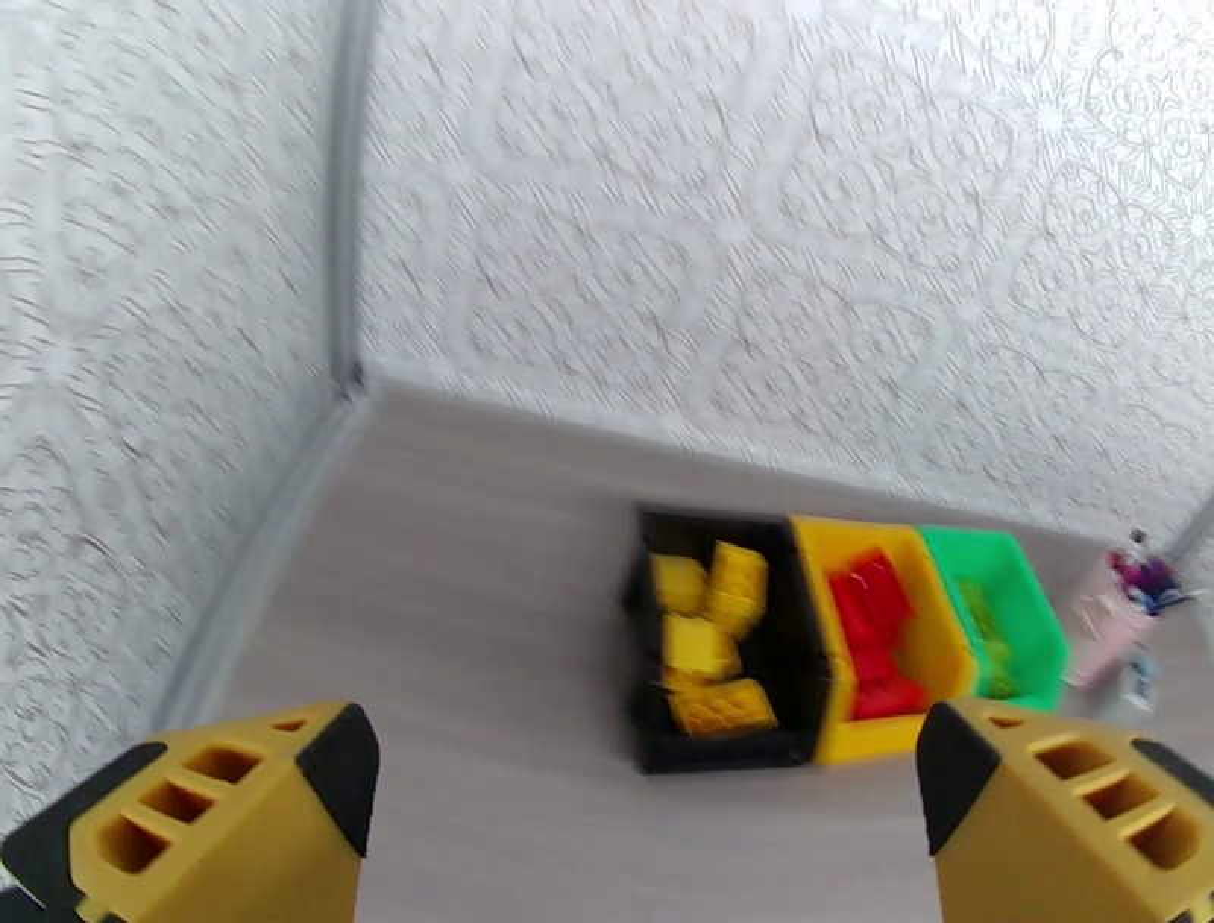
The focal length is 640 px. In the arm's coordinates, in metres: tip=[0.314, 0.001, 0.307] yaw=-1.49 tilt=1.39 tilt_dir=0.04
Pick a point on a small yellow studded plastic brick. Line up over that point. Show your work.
Small yellow studded plastic brick: pixel (739, 568)
Going straight down, the gripper lands: below the image
Gap right in the image ≈ 0.136 m
Gap up in the image ≈ 0.264 m
Image right, in the arm's axes = (cos(yaw), sin(yaw)) = (cos(-1.49), sin(-1.49)) = (0.081, -0.997)
Image up, in the arm's axes = (-sin(yaw), cos(yaw)) = (0.997, 0.081)
Move = gap right × image right + gap up × image up = 0.136 × (0.081, -0.997) + 0.264 × (0.997, 0.081) = (0.274, -0.114) m
Goal = tip + move = (0.314, 0.001) + (0.274, -0.114) = (0.588, -0.113) m
Length of the move = √(0.274² + (-0.114)²) = 0.297 m
Lined up before the move (within 0.02 m)? 0.297 ≥ 0.02, so no
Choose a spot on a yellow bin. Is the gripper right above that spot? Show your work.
Yellow bin: pixel (934, 655)
Going straight down, the gripper lands: below the image
Gap right in the image ≈ 0.295 m
Gap up in the image ≈ 0.201 m
Image right, in the arm's axes = (cos(yaw), sin(yaw)) = (cos(-1.49), sin(-1.49)) = (0.081, -0.997)
Image up, in the arm's axes = (-sin(yaw), cos(yaw)) = (0.997, 0.081)
Move = gap right × image right + gap up × image up = 0.295 × (0.081, -0.997) + 0.201 × (0.997, 0.081) = (0.224, -0.278) m
Goal = tip + move = (0.314, 0.001) + (0.224, -0.278) = (0.538, -0.277) m
Length of the move = √(0.224² + (-0.278)²) = 0.357 m
Lined up (within 0.02 m)? 0.357 ≥ 0.02, so no
